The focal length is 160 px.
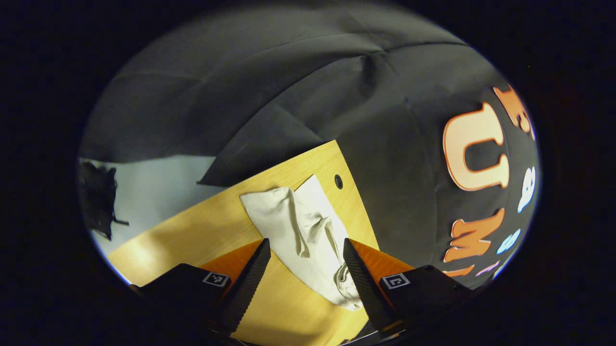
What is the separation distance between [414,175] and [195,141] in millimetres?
842

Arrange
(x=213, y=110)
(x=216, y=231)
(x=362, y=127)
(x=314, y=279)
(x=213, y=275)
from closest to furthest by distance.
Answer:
(x=213, y=275) → (x=216, y=231) → (x=314, y=279) → (x=213, y=110) → (x=362, y=127)

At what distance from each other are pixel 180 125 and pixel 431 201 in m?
0.955

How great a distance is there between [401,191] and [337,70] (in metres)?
0.538

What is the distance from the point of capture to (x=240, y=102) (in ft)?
1.232

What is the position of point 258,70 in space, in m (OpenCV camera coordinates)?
(-0.121, -0.298, 0.279)

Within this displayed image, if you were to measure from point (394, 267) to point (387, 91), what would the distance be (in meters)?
0.500

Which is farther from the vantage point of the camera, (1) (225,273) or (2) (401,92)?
(2) (401,92)

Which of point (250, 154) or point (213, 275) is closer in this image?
point (213, 275)

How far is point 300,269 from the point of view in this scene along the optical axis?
264 millimetres

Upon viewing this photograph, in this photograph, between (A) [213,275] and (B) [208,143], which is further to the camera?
(B) [208,143]

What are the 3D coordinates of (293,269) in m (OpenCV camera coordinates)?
(-0.028, 0.212, 0.255)

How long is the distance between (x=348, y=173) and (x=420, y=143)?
12.69 inches

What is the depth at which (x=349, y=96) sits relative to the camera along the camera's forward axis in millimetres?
416

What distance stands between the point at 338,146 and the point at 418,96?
0.388 m

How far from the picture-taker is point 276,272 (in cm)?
23.6

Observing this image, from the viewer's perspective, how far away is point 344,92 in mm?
402

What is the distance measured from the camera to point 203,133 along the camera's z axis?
1.449 ft

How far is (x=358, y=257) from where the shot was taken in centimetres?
10.1

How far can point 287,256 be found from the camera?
0.253 metres

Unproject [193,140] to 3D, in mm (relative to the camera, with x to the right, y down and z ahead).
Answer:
(-435, -157, 455)

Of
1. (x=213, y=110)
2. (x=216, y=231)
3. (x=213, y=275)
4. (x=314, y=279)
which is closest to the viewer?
(x=213, y=275)

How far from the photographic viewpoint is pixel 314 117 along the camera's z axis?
50.4cm
